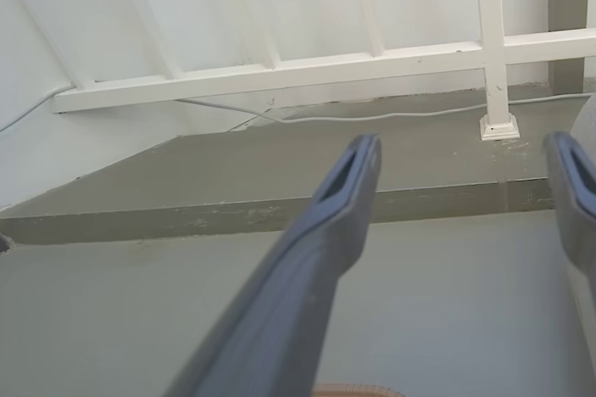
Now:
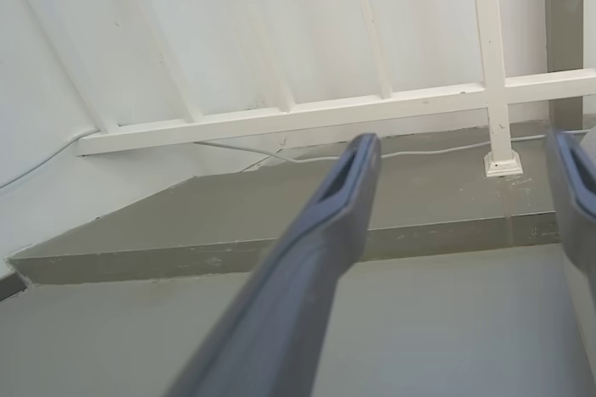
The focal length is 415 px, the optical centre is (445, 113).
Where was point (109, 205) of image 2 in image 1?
[91, 164]
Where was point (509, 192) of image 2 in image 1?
[505, 156]
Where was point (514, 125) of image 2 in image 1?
[511, 88]
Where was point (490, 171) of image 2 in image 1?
[485, 135]
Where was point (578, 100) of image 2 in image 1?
[580, 61]
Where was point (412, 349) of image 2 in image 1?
[402, 313]
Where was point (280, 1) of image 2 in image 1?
out of view
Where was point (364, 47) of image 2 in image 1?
[356, 2]
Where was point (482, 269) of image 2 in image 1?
[475, 234]
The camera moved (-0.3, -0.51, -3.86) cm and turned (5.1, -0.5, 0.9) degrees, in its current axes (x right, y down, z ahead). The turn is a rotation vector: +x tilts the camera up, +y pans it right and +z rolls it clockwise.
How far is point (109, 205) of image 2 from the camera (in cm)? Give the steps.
Same point in image 1: (91, 164)
Lens distortion: too large to triangulate
Depth ≈ 90.2 cm
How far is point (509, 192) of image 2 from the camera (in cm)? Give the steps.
Same point in image 1: (505, 156)
Lens distortion: small
Corrected for the turn = (505, 156) rotated by (-5.1, 0.5, -0.9) degrees = (510, 193)
Parallax in x = 510 − 509 = 1 px, too small to triangulate
Depth ≈ 77.9 cm
